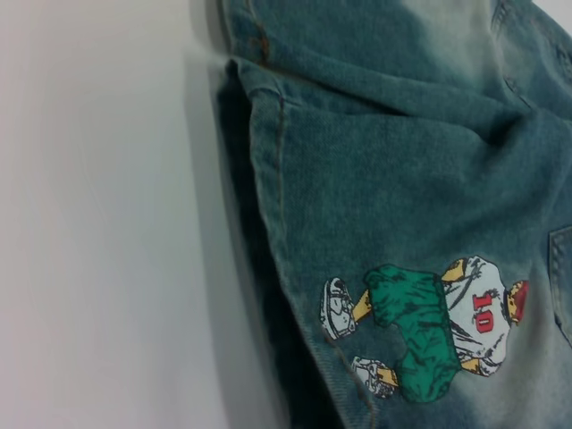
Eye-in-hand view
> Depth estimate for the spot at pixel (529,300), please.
319 mm.
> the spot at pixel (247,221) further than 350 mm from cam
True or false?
False.
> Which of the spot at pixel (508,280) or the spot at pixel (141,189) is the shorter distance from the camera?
The spot at pixel (141,189).
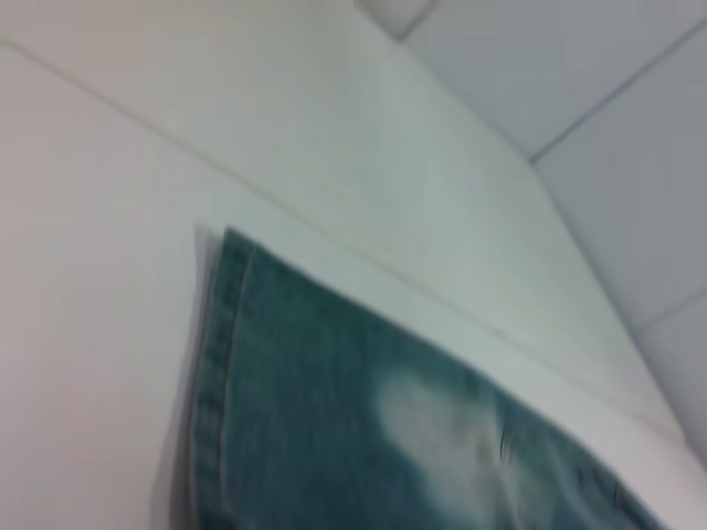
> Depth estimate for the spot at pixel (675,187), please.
1031 mm.
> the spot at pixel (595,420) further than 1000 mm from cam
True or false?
False.
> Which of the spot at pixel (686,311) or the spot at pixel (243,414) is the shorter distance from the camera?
The spot at pixel (243,414).
